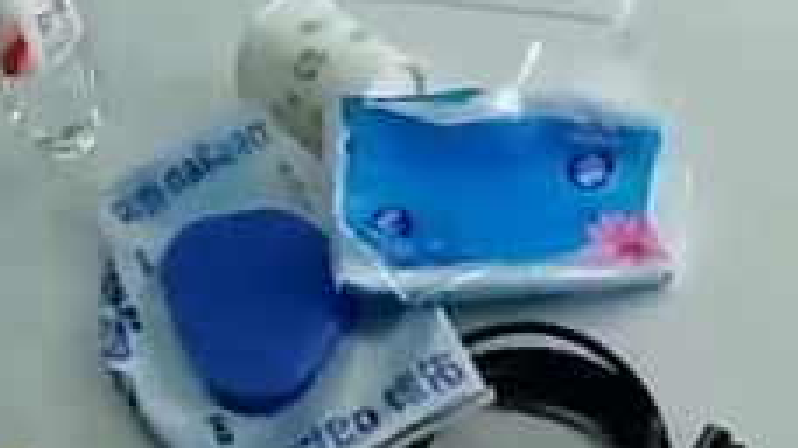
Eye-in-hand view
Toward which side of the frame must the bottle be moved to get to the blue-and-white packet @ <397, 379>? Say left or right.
right
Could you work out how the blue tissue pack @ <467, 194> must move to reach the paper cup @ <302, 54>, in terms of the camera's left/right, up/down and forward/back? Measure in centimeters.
left by 8.2, up by 6.7 and forward by 7.5
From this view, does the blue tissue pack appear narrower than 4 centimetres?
No
